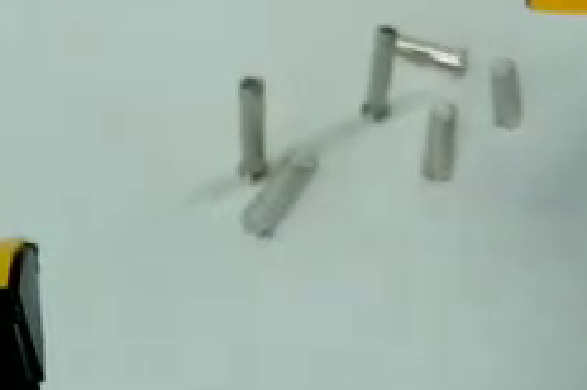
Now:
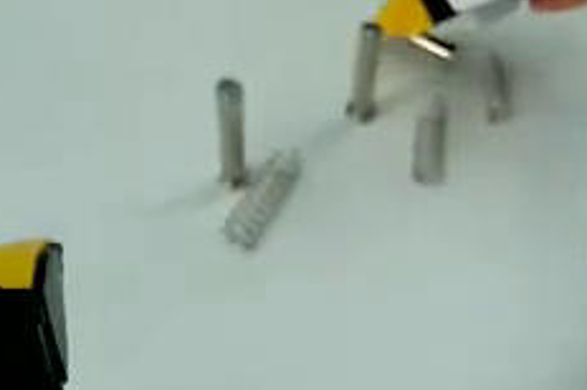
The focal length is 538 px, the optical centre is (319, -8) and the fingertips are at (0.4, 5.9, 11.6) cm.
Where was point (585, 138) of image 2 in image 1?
out of view
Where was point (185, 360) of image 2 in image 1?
[198, 344]
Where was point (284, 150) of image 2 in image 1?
[301, 146]
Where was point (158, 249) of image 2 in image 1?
[174, 240]
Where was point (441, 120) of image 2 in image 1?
[451, 121]
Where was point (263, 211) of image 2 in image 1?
[280, 203]
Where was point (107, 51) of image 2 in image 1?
[133, 49]
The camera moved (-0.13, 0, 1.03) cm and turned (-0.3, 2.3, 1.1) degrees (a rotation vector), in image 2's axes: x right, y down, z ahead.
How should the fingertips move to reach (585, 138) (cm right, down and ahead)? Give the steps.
Match in image 1: out of view, so can't triangulate
Depth ≈ 28.4 cm
Right of the camera ≈ 15.9 cm
Down from the camera ≈ 8.6 cm
From the fingertips = (right, down, depth) - fingertips = (15.9, 8.6, 28.4) - (0.4, 5.9, 11.6) = (15.5, 2.7, 16.8) cm
Is that point where the fingertips would close? no
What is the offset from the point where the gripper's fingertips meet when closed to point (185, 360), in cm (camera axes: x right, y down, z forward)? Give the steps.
Match in image 1: (198, 344)
Lens distortion: too large to triangulate
Depth ≈ 16.1 cm
Right of the camera ≈ -4.9 cm
Down from the camera ≈ 13.6 cm
From the fingertips = (right, down, depth) - fingertips = (-4.9, 13.6, 16.1) - (0.4, 5.9, 11.6) = (-5.3, 7.7, 4.5) cm
Is that point where the fingertips would close? no
